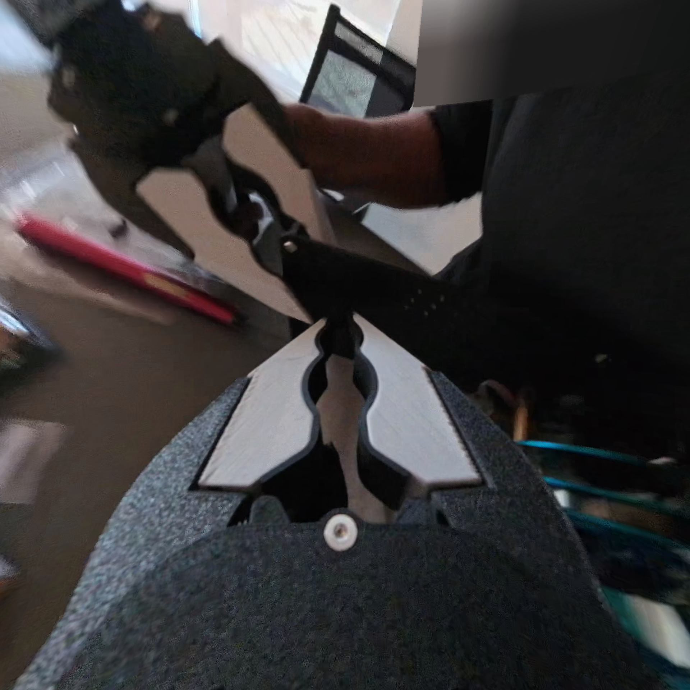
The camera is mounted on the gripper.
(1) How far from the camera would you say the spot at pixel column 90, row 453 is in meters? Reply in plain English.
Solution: I'd estimate 0.17 m.
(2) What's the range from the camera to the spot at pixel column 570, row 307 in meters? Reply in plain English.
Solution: It's roughly 0.16 m from the lens.
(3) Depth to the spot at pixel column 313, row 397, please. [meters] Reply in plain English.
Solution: Its depth is about 0.10 m.
